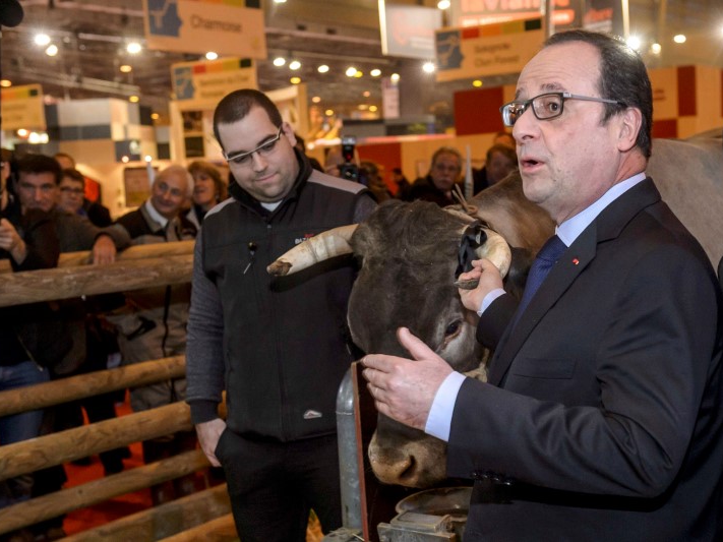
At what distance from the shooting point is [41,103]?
1610cm

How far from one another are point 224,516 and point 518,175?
9.42 feet

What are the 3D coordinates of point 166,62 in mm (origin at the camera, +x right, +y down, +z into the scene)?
(-6631, -7081, 28733)

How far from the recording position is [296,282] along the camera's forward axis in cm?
333

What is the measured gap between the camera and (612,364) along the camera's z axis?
1.59 metres

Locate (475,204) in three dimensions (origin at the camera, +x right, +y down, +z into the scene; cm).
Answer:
(52, -30, 385)

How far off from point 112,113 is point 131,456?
1675cm

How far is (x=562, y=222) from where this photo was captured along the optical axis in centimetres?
196

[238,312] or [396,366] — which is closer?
[396,366]

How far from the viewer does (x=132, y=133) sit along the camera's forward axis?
77.7 ft

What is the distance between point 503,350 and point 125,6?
18.6 m

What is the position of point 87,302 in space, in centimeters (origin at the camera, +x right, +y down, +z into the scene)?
(-193, 22, 598)

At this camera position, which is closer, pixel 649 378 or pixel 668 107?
pixel 649 378

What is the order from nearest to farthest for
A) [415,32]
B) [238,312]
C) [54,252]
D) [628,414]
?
[628,414] < [238,312] < [54,252] < [415,32]

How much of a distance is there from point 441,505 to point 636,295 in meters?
1.59

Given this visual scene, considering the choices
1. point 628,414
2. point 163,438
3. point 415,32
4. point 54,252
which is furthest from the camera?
point 415,32

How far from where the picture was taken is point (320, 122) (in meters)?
18.4

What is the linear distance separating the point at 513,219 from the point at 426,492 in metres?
1.40

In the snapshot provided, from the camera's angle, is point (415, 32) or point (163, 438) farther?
point (415, 32)

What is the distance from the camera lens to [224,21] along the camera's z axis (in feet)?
33.0

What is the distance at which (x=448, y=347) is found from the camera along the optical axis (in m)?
3.07

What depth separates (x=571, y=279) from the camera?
68.9 inches

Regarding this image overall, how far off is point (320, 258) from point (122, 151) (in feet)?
67.2
